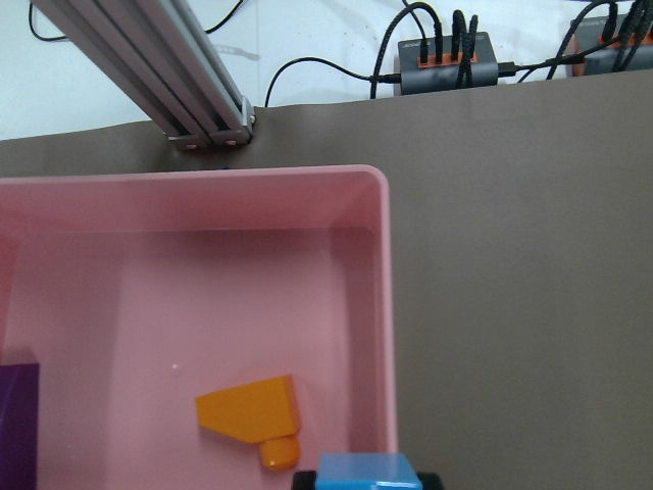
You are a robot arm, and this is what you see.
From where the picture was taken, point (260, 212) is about 342 mm away.
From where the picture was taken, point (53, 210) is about 349 mm away.
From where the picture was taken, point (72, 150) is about 417 mm away.
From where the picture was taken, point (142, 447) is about 350 mm away.
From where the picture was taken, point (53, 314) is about 382 mm away.
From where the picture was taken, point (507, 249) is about 350 mm away.
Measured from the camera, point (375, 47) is 527 mm away.
